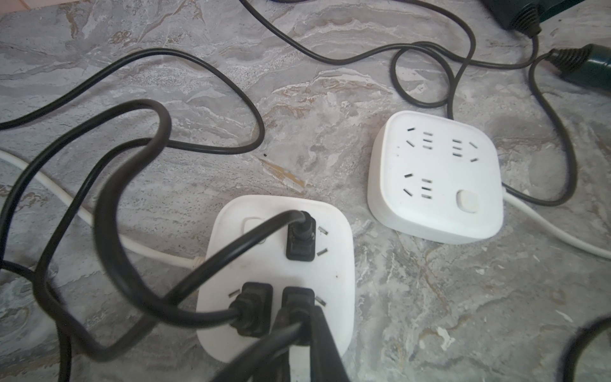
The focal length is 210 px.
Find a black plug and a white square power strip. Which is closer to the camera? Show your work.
Black plug: pixel (296, 248), depth ≈ 12.9 cm
White square power strip: pixel (433, 187), depth ≈ 16.0 cm
Compare the depths: 12.9 < 16.0
Answer: black plug
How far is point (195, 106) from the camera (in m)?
0.20
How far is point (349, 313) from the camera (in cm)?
12.8
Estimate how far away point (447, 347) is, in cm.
15.3
